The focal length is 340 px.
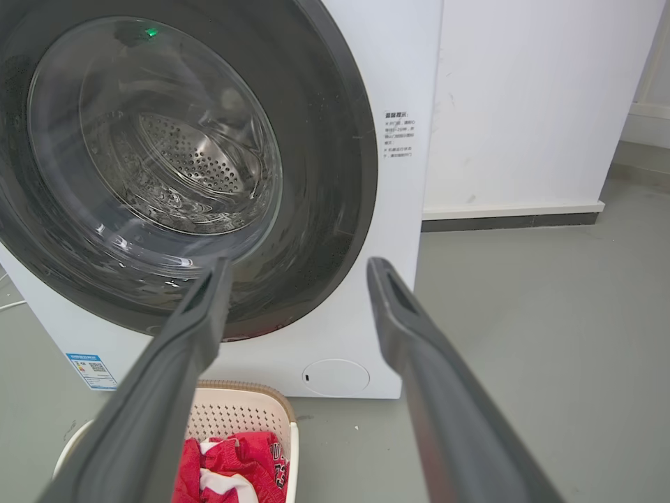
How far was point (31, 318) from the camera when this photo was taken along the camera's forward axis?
0.876 metres

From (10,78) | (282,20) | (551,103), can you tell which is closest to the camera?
(282,20)

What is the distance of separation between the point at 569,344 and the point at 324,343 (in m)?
0.518

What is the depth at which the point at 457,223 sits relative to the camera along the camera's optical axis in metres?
1.097

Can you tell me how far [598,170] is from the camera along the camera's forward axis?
1000mm

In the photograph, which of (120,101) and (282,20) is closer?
(282,20)

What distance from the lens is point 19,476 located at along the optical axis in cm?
54.0

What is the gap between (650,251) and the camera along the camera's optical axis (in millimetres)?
958

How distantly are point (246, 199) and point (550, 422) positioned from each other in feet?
2.007

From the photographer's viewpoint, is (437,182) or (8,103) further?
(437,182)

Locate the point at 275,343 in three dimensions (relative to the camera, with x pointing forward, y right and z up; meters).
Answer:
(0.550, -0.097, -0.147)

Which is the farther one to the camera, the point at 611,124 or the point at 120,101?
the point at 611,124

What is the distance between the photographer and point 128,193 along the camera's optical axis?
436 mm

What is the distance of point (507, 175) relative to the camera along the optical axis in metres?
1.009

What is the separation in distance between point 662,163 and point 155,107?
148.6 centimetres

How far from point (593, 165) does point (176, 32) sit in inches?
42.64

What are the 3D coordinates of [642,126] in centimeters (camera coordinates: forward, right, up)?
(116.5, 96.9, 39.7)

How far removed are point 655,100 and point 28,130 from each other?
1.553 m

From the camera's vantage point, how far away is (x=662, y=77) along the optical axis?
1.065 m

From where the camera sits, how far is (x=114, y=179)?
42.3 centimetres

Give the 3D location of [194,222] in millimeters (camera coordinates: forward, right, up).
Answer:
(461, -196, 41)

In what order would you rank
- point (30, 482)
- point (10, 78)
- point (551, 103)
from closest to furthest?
point (10, 78), point (30, 482), point (551, 103)

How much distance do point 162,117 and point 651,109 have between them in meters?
1.416
